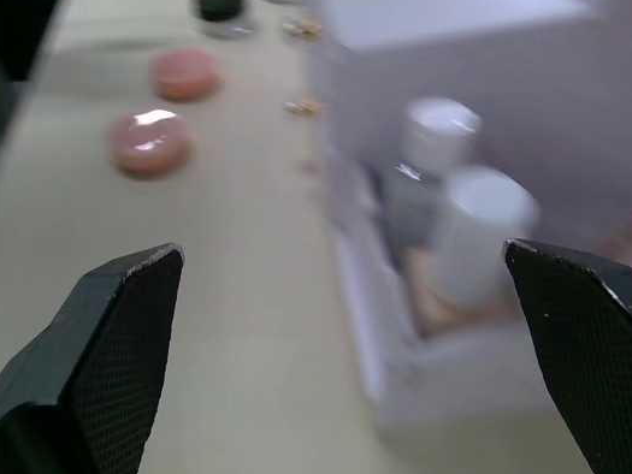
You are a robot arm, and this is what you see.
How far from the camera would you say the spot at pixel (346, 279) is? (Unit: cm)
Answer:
Its depth is about 26.5 centimetres.
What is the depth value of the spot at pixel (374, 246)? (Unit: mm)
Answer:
213 millimetres.
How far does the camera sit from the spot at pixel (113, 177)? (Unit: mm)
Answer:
Maybe 327 millimetres.
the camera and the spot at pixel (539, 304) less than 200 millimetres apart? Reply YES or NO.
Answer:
YES
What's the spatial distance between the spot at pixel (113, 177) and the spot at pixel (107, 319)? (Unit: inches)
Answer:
approx 11.4 inches
